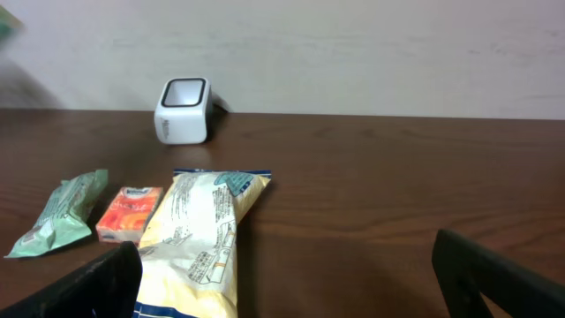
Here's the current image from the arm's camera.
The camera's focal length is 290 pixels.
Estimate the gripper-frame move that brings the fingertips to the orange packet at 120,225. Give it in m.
left: 0.170m, down: 0.120m, forward: 0.172m
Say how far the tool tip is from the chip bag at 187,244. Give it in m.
about 0.192m
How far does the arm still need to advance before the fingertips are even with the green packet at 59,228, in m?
about 0.167m
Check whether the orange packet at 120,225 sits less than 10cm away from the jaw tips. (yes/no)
no
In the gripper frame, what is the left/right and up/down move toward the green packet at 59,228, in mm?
left: 232mm, down: 120mm
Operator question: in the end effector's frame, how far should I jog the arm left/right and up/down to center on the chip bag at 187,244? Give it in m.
left: 0.085m, down: 0.110m
